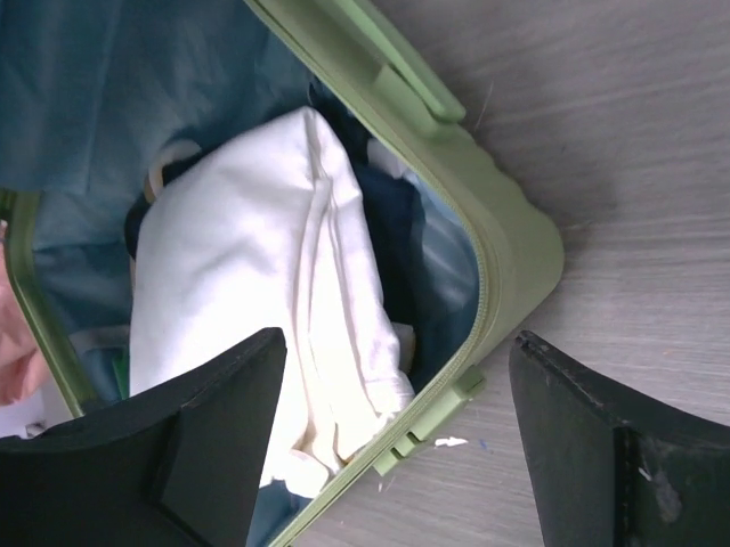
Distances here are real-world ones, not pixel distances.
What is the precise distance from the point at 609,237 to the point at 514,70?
4.62 inches

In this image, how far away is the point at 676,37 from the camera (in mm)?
241

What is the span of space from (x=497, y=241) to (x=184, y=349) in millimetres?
223

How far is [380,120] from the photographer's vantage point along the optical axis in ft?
0.632

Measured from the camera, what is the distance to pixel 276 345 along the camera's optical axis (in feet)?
0.478

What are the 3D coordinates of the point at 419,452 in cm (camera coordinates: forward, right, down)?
(38.4, 4.3, 14.1)

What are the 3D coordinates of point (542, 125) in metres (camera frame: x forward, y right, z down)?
(0.291, 0.107, -0.089)

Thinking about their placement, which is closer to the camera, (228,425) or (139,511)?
(139,511)

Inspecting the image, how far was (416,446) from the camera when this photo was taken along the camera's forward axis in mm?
254

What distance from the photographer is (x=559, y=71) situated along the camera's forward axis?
280 mm

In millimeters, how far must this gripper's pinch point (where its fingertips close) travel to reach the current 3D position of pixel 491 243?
69

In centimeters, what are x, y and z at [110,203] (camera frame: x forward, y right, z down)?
(49.0, -24.2, -6.7)

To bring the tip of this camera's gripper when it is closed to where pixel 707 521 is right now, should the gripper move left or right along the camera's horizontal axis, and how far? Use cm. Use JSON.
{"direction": "right", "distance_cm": 3.1}

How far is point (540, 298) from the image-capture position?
26.1 cm

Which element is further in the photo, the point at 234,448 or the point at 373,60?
the point at 373,60

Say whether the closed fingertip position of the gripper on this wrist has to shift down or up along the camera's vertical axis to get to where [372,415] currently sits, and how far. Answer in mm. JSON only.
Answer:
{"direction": "down", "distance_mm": 54}

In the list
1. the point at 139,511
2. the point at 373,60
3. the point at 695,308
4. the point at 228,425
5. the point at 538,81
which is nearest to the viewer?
the point at 139,511

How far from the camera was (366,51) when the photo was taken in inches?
8.43

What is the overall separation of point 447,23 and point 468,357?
231 mm

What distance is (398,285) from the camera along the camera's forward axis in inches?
13.45

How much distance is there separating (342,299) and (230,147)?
0.141 meters

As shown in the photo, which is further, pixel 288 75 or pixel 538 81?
pixel 288 75

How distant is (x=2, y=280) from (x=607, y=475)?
2.495ft

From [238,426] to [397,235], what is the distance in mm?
230

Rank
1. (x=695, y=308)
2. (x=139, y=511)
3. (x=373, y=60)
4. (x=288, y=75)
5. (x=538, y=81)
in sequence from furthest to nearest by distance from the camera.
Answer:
1. (x=288, y=75)
2. (x=538, y=81)
3. (x=695, y=308)
4. (x=373, y=60)
5. (x=139, y=511)

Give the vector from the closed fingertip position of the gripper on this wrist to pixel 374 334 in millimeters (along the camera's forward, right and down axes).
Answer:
(109, -3, 12)

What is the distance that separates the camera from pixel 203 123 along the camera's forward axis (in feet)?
1.459
